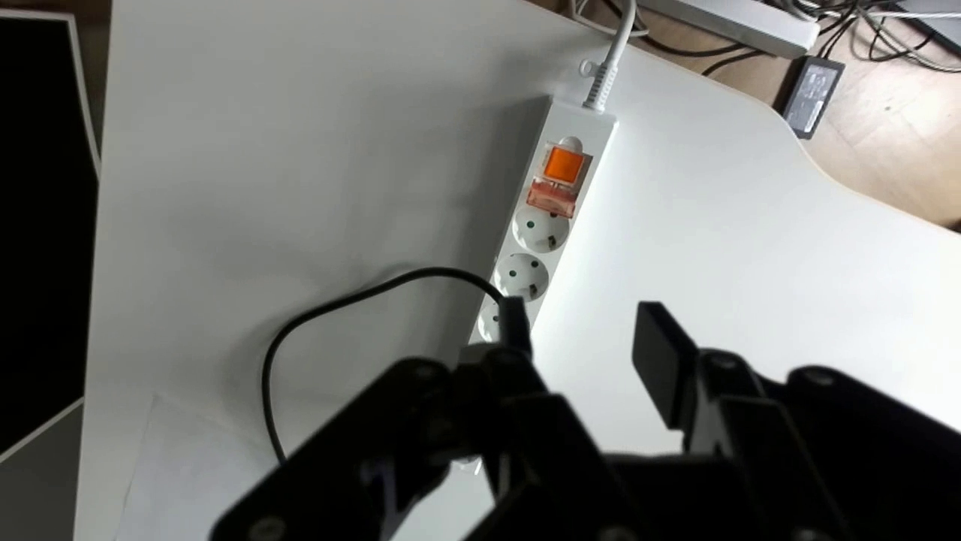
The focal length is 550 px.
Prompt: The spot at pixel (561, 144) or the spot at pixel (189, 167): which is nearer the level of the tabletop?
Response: spot at pixel (189, 167)

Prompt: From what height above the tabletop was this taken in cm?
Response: 42.4

